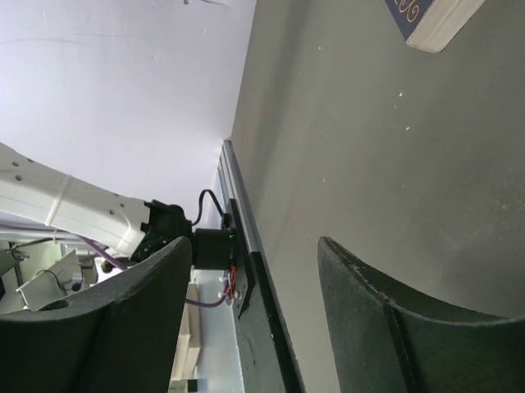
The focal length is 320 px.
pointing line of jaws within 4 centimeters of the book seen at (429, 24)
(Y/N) N.
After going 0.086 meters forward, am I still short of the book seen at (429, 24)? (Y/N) N.
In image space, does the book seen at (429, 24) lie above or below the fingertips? Above.
